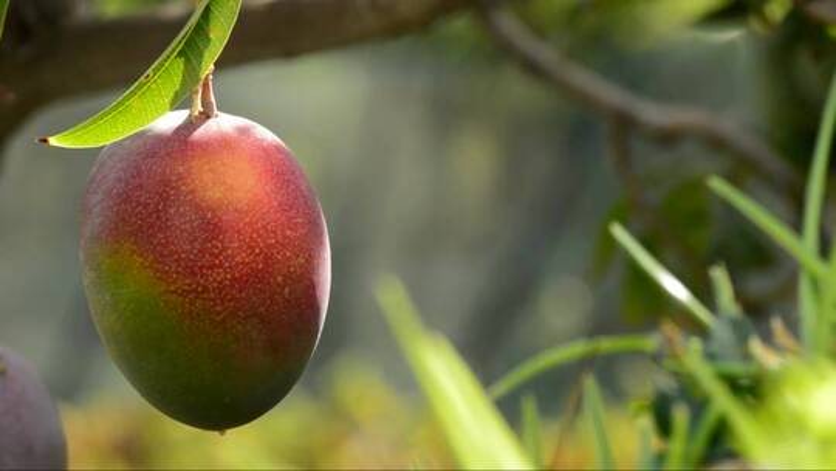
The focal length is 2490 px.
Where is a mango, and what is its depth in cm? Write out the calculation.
Location: (205, 267)
Endpoints: (180, 112), (229, 428)
Span in pixels = sqrt((229 - 180)^2 + (428 - 112)^2) = 320 px
Physical span: about 11.5 cm
Depth = focal length * physical span / span in pixels = 2490 * 11.5 / 320 = 89.5 cm
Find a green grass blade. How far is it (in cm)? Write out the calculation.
Location: (572, 355)
Endpoints: (489, 388), (654, 335)
Span in pixels = sqrt((654 - 489)^2 + (388 - 335)^2) = 173 px
Physical span: about 6.8 cm
Depth = focal length * physical span / span in pixels = 2490 * 6.8 / 173 = 97.9 cm
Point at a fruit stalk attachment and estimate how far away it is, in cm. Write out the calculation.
Location: (205, 99)
Endpoints: (202, 118), (212, 65)
Span in pixels = sqrt((212 - 202)^2 + (118 - 65)^2) = 54 px
Physical span: about 2.0 cm
Depth = focal length * physical span / span in pixels = 2490 * 2.0 / 54 = 92.2 cm
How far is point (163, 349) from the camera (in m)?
0.893
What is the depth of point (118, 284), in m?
0.891
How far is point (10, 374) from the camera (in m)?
1.033
